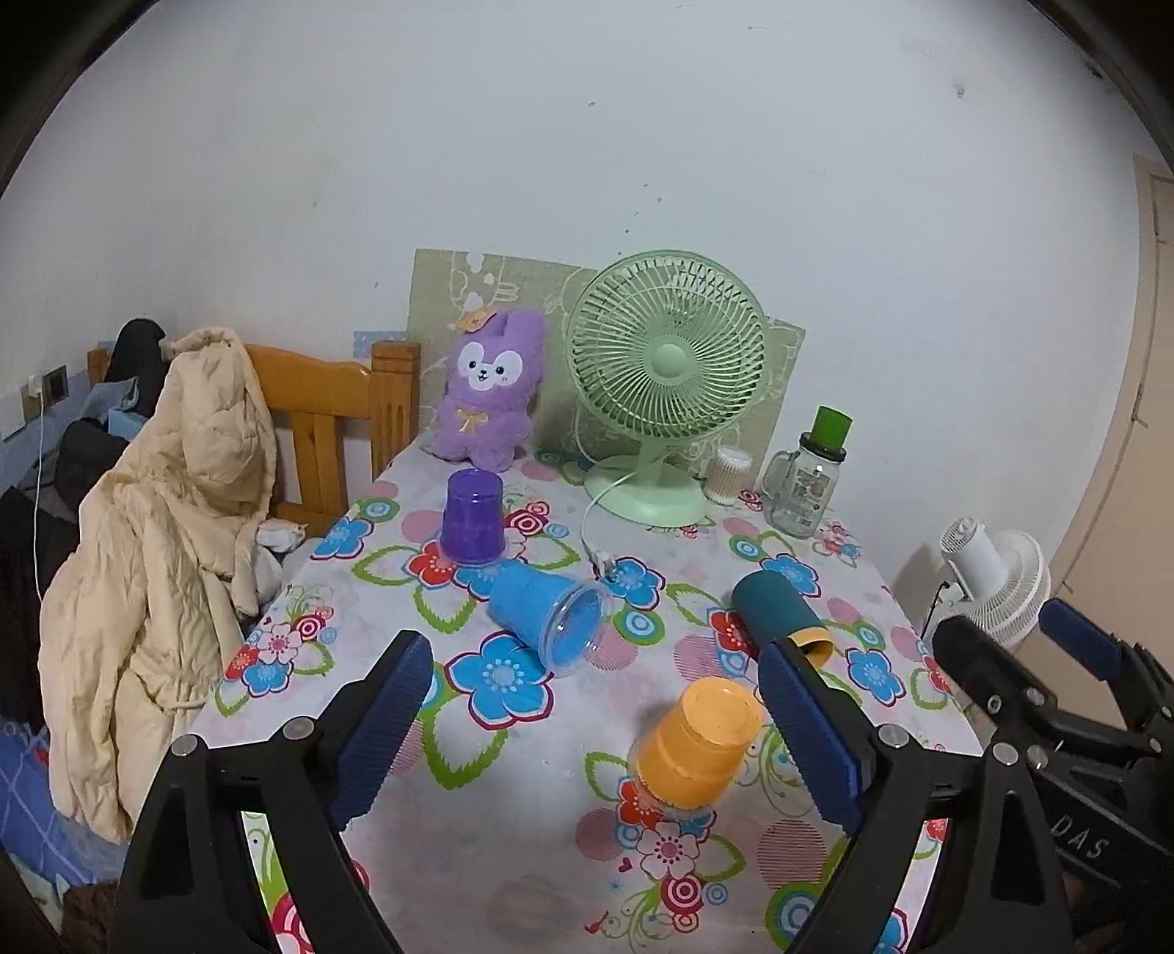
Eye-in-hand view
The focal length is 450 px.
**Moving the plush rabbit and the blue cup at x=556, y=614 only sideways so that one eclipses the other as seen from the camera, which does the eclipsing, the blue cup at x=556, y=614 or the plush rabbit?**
The blue cup

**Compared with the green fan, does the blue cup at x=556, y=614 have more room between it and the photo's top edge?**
Yes

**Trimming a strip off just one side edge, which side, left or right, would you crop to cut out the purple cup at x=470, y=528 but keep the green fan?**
Left

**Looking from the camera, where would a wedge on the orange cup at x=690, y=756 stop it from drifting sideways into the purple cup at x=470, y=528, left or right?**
Left

